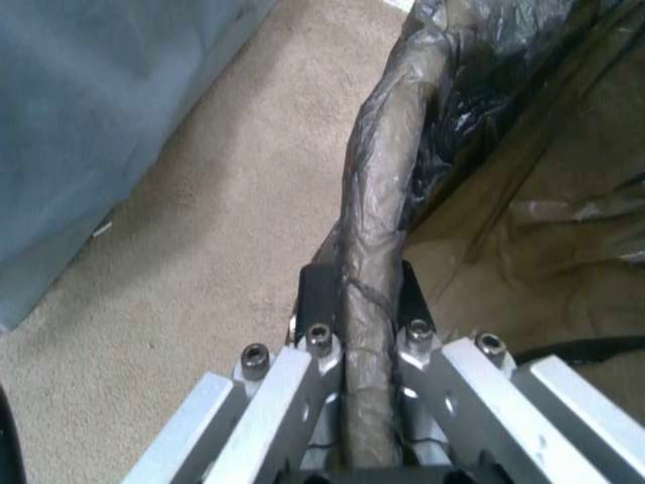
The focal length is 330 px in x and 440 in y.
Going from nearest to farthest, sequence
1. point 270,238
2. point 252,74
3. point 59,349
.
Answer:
point 59,349
point 270,238
point 252,74

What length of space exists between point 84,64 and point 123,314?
18.5cm

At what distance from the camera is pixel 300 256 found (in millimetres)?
394

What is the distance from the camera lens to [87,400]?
289 millimetres

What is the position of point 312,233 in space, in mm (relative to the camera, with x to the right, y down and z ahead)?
(-10, -13, 411)

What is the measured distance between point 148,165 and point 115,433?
0.578ft

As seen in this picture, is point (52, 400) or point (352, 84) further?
point (352, 84)

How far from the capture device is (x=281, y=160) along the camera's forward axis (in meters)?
0.448

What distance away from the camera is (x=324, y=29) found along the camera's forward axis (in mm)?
604

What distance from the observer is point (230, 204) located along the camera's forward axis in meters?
0.403

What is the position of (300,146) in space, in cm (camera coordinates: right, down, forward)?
(-2.7, -10.8, 46.6)

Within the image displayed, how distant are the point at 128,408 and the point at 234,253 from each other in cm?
15.1

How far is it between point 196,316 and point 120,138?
0.150 m

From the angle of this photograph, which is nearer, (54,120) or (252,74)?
(54,120)

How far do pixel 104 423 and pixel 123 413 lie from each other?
0.015m

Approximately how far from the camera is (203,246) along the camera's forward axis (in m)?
0.371

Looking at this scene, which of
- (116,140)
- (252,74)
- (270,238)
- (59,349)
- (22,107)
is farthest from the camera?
(252,74)

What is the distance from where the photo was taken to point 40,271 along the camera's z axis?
1.011 feet

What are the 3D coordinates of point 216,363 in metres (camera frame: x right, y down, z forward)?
(-0.102, 0.085, 0.324)

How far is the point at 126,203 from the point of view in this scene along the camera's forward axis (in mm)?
376

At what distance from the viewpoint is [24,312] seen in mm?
307

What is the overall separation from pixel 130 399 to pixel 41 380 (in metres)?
0.076

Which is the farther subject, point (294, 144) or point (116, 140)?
point (294, 144)
